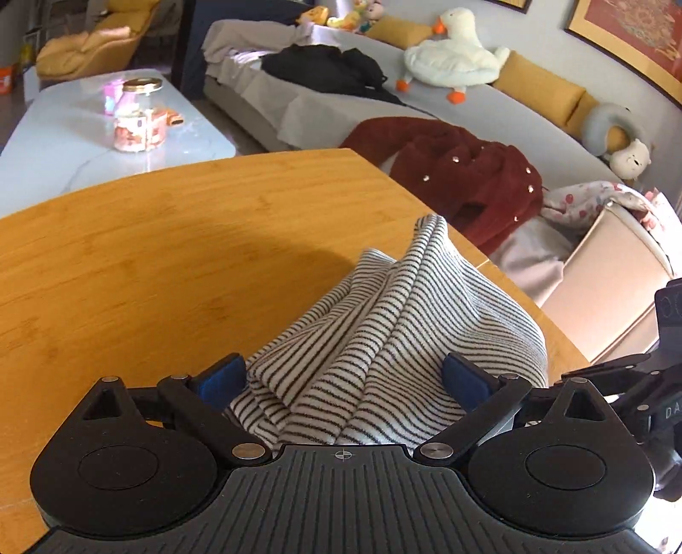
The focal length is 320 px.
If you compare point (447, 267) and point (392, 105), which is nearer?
point (447, 267)

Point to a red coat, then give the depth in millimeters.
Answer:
(460,179), 686 millimeters

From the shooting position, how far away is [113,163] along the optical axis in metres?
0.465

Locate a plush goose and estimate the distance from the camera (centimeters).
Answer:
[456, 56], 115.5 centimeters

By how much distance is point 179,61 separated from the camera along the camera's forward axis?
1713mm

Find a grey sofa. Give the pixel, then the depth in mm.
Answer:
[469,111], 1203 mm

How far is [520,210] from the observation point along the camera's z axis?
0.664 m

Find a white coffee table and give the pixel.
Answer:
[85,128]

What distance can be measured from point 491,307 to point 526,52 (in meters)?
1.643

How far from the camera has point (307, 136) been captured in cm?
112.4

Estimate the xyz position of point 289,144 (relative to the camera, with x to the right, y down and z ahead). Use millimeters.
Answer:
(-217, -572, 1236)

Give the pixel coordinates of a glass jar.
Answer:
(139,115)

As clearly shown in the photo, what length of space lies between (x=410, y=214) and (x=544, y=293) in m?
0.485

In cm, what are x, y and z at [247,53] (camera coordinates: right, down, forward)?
(-54.5, -132.7, 144.9)

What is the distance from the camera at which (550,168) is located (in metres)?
1.032

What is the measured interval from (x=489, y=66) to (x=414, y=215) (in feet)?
4.401

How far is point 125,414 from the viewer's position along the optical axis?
0.065 meters

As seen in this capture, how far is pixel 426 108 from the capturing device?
1321mm

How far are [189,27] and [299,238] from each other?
7.616 ft

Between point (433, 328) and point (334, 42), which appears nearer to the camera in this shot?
point (433, 328)

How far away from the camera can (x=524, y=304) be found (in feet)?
1.042

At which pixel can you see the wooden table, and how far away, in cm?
(149, 256), 20.8 cm

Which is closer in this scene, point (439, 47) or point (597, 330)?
point (597, 330)
